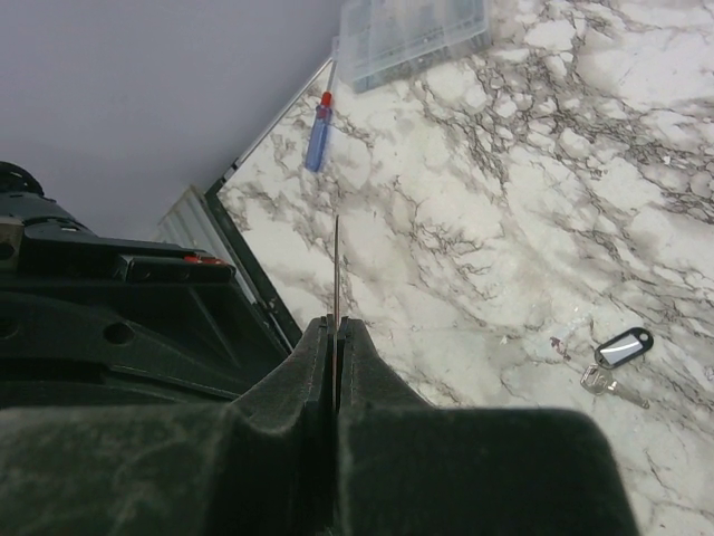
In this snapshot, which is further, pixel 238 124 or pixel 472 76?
pixel 238 124

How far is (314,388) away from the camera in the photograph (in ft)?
0.278

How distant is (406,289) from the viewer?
19.49 inches

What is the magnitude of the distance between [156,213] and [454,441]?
0.812 meters

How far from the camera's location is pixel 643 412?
356 millimetres

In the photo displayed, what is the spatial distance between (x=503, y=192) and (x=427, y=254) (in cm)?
10.5

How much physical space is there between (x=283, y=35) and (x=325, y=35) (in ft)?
0.235

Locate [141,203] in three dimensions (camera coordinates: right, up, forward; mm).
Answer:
(-365, 112, 724)

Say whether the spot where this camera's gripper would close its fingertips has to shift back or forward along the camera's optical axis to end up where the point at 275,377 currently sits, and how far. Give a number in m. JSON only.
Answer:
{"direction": "back", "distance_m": 0.058}

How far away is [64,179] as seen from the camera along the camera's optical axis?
2.069 ft

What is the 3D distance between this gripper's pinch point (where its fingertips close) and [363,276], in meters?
0.381

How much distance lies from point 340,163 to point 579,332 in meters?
0.366

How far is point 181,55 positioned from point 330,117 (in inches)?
8.79

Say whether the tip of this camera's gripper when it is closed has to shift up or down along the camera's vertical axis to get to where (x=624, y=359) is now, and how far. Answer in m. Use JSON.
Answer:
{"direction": "down", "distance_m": 0.056}

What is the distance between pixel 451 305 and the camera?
0.464 m

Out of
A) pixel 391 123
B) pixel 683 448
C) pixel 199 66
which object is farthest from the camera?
pixel 199 66

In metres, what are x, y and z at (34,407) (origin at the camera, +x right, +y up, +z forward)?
(-0.110, -0.046, 0.146)

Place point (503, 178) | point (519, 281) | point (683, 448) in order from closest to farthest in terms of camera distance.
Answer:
point (683, 448)
point (519, 281)
point (503, 178)

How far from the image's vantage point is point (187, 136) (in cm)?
68.8

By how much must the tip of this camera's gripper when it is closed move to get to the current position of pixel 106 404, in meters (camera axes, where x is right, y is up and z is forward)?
(-0.085, -0.028, 0.005)

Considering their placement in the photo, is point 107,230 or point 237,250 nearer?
point 237,250

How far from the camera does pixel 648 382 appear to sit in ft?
1.179

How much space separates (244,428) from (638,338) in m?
0.415

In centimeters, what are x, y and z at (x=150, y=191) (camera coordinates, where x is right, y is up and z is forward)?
(-34.7, 13.1, 71.7)

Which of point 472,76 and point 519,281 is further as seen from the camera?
point 472,76

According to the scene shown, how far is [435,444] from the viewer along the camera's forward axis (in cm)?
3.1

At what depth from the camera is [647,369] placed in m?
0.363
